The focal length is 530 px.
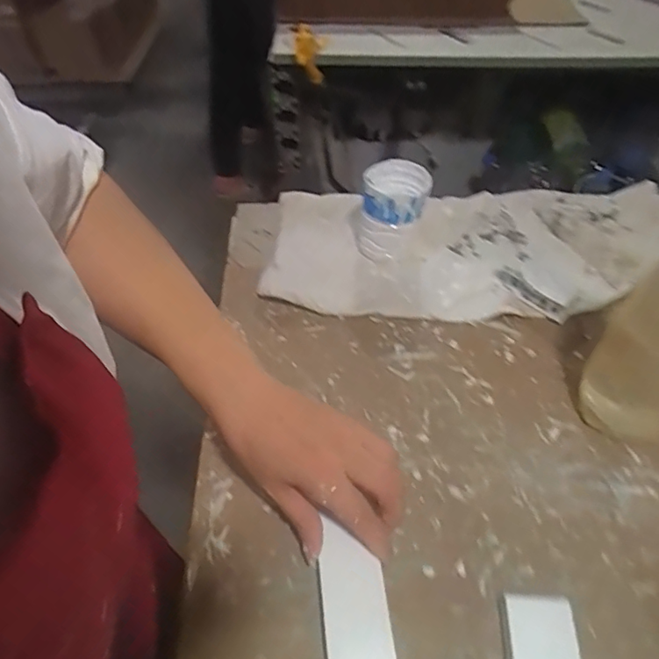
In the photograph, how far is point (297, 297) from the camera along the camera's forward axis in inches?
20.32

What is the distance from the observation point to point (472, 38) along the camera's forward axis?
3.655 ft

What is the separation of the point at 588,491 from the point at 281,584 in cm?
23.5

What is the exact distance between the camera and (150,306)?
35.1 cm

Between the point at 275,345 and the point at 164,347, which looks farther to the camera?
the point at 275,345

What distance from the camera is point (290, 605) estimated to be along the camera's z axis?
34.1 cm

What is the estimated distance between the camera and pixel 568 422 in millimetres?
433

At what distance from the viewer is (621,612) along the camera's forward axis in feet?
1.107

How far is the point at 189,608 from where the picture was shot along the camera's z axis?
33.9cm

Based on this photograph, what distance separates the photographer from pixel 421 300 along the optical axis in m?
0.526

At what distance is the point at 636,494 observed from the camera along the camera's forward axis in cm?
39.2

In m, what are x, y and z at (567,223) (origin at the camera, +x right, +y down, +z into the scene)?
(0.277, -0.123, 0.618)

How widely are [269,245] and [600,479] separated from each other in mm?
395

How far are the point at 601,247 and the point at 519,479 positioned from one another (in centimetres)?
30.9

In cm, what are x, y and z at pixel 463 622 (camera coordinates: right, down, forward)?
(8.6, 18.7, 33.4)

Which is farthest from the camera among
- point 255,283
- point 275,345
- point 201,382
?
point 255,283

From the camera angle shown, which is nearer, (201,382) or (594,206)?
(201,382)

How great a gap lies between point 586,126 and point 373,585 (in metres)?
1.259

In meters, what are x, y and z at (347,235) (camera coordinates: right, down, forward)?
(0.021, -0.107, 0.612)

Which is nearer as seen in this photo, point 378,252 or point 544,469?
point 544,469

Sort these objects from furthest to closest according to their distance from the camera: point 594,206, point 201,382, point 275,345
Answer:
point 594,206
point 275,345
point 201,382

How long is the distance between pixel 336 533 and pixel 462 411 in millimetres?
153
